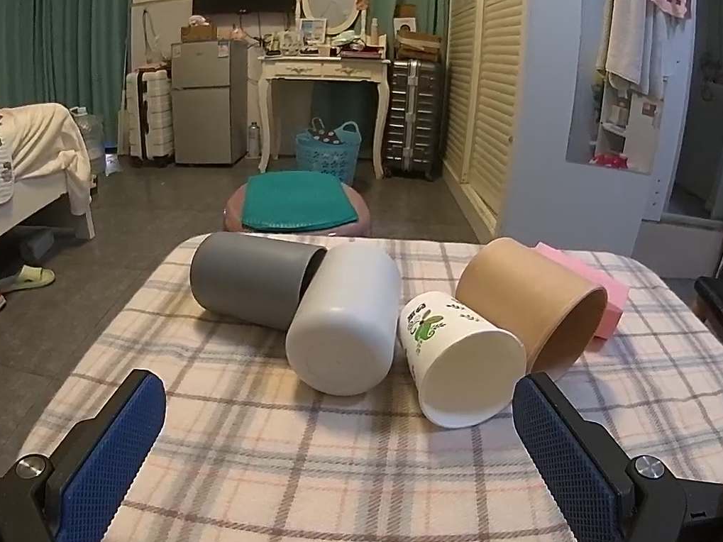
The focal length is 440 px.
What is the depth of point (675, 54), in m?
1.11
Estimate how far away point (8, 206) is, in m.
1.11
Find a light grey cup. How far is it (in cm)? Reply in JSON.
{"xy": [245, 277], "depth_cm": 32.5}
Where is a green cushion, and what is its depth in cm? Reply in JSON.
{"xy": [291, 200], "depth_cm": 76.0}
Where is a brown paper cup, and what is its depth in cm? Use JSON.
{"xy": [513, 286], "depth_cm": 27.9}
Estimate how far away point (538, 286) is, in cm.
26.8
